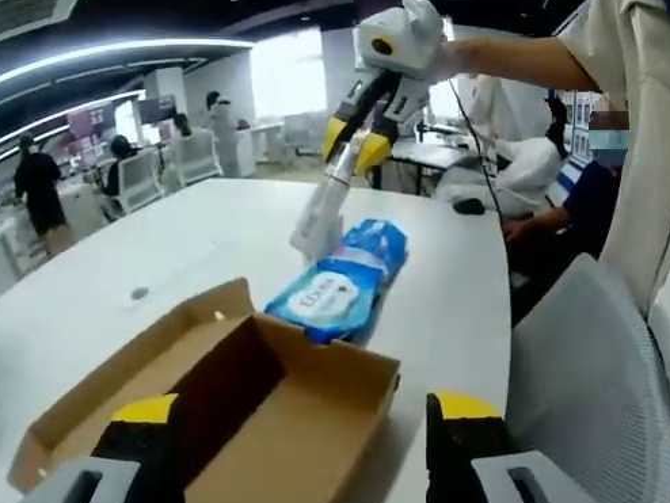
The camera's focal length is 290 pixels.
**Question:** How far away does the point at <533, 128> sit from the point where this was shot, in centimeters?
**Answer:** ~155.7cm

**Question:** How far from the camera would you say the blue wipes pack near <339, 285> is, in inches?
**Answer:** ~15.9in

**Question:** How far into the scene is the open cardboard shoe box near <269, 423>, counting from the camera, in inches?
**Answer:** ~9.7in

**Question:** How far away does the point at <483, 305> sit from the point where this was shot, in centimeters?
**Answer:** ~40.4cm

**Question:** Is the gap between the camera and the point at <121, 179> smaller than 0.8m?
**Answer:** No

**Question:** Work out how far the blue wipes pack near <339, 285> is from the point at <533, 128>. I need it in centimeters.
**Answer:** ~207.7cm

